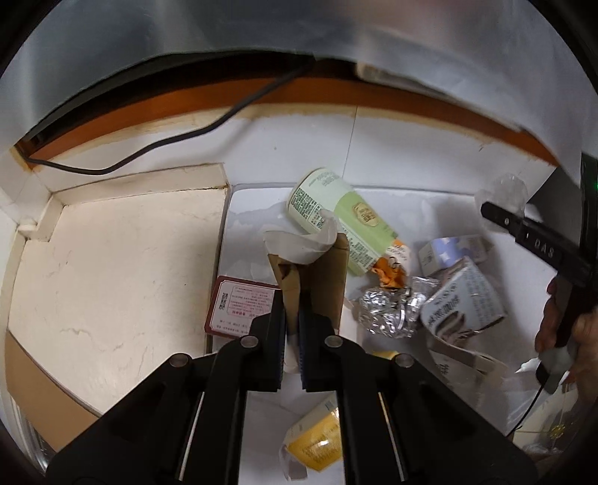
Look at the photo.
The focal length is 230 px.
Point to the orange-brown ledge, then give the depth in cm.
<411, 108>, 19.0 centimetres

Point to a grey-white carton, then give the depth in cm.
<464, 298>, 15.3 centimetres

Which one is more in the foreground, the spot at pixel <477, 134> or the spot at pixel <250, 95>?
spot at pixel <250, 95>

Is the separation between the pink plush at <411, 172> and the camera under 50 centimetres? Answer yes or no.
no pink plush in this image

